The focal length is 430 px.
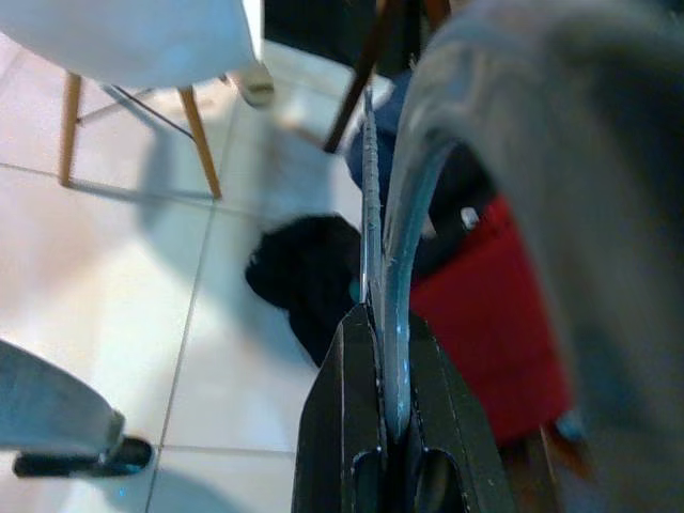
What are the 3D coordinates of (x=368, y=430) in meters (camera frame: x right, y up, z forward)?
(0.004, -0.027, 0.065)

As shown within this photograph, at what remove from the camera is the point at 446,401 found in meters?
0.07

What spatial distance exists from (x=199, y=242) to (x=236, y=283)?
0.14 meters

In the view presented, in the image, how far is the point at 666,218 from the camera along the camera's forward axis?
4.5 cm

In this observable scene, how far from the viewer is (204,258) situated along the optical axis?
3.389 ft

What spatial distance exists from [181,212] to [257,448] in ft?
1.89

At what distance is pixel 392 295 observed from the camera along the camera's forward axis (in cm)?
7.3

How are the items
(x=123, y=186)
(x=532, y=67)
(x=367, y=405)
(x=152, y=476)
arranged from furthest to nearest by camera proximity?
1. (x=123, y=186)
2. (x=152, y=476)
3. (x=367, y=405)
4. (x=532, y=67)

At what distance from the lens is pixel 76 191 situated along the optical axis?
1.01 meters

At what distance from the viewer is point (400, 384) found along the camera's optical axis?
71mm

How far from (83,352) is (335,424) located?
0.91 m

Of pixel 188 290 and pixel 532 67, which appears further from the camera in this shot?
pixel 188 290

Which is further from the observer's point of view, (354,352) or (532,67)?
(354,352)

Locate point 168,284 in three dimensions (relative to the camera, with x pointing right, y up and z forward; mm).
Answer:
(-380, -77, 948)

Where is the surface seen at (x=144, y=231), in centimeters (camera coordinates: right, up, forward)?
(-45.7, 4.2, 100.4)

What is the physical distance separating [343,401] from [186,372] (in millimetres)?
892

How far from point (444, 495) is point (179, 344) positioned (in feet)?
2.97

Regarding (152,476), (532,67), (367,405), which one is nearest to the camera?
(532,67)

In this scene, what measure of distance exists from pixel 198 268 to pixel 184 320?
133mm

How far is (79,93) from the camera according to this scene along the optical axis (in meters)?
0.89

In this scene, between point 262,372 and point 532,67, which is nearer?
point 532,67

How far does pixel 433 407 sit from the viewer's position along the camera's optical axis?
6.8 centimetres

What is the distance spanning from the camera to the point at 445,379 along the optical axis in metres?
0.07
